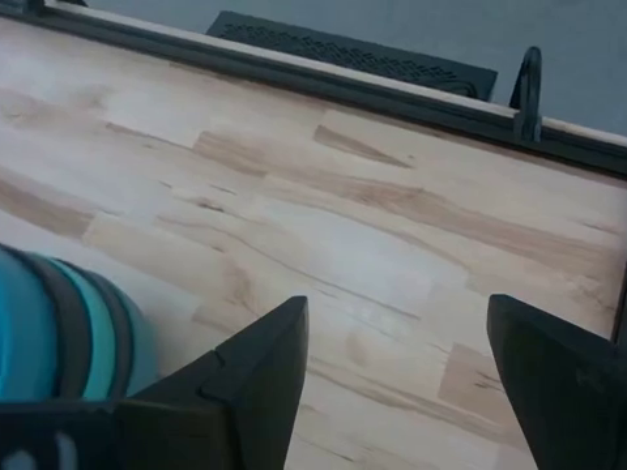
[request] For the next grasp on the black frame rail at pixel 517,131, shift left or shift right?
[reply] right
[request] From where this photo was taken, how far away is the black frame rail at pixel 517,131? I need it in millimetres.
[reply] 364 mm
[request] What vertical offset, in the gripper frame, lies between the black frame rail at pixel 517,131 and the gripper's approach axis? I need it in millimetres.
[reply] up 14 mm
